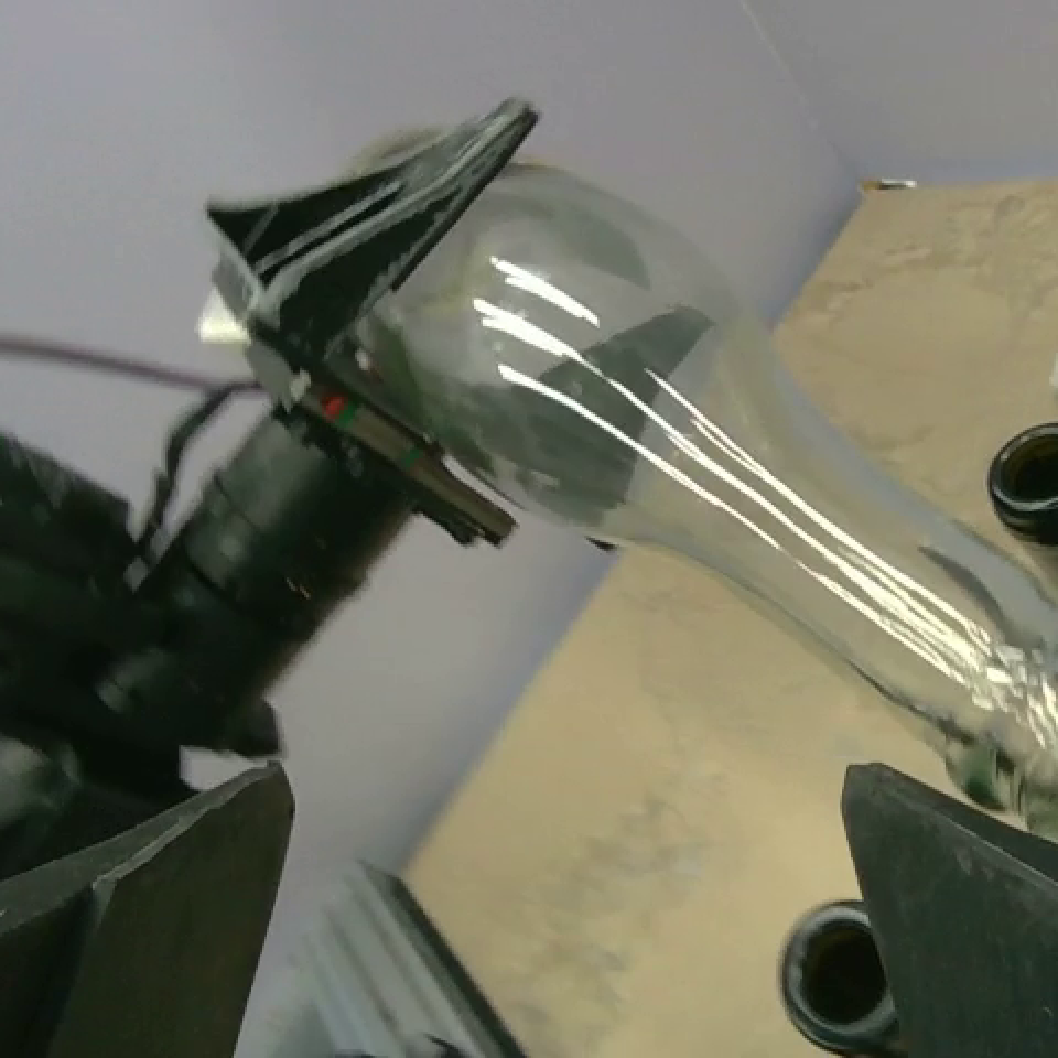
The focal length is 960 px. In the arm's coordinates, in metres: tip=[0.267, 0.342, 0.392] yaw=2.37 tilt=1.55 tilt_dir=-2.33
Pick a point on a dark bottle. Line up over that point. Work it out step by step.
Dark bottle: at (834, 981)
Where the gripper would land: (833, 955)
Error right in the picture ~ -0.001 m
Error up in the picture ~ -0.004 m
Picture right, in the arm's axes = (cos(yaw), sin(yaw)) = (cos(2.37), sin(2.37)) = (-0.717, 0.697)
Picture up, in the arm's axes = (-sin(yaw), cos(yaw)) = (-0.697, -0.717)
Move = error right * picture right + error up * picture up = -0.001 * (-0.717, 0.697) + (-0.004) * (-0.697, -0.717) = (0.004, 0.002) m
Goal = tip + move = (0.267, 0.342) + (0.004, 0.002) = (0.271, 0.344) m
Distance to move = sqrt(0.004**2 + 0.002**2) = 0.004 m
Lined up before the move (within 0.02 m)? 0.004 < 0.02, so yes
